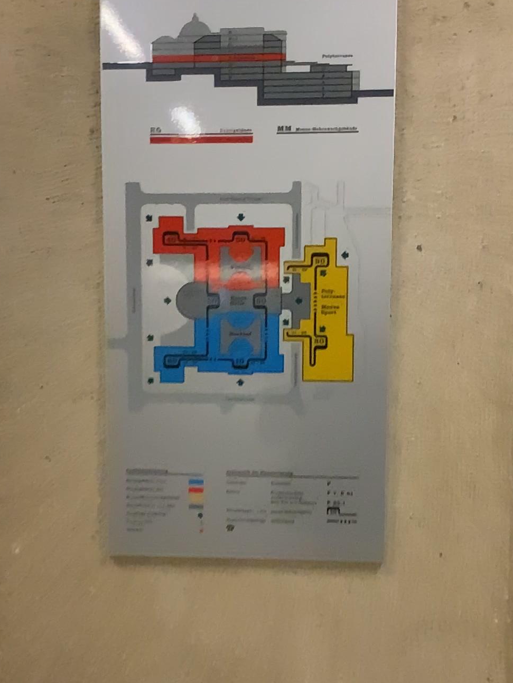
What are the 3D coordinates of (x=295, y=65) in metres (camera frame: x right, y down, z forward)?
(0.05, -0.39, 1.21)

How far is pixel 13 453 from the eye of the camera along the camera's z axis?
129cm

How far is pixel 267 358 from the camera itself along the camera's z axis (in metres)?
1.24

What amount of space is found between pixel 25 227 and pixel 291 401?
474 millimetres

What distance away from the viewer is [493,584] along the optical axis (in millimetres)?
1226

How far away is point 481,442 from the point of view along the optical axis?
123cm

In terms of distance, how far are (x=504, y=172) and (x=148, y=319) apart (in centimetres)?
55

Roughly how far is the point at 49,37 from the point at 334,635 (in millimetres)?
982

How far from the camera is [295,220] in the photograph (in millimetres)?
1227

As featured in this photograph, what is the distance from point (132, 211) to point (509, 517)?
71 centimetres

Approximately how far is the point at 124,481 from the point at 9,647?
32cm

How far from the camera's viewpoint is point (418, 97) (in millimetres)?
1213

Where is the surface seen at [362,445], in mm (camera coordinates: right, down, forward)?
(155, 153, 1230)

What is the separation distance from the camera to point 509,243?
1.21 metres

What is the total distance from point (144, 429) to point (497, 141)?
659mm

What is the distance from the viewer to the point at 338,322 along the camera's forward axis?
1.22m

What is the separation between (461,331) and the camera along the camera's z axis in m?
1.22

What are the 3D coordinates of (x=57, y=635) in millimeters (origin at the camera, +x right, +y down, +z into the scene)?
(-308, 456, 1292)
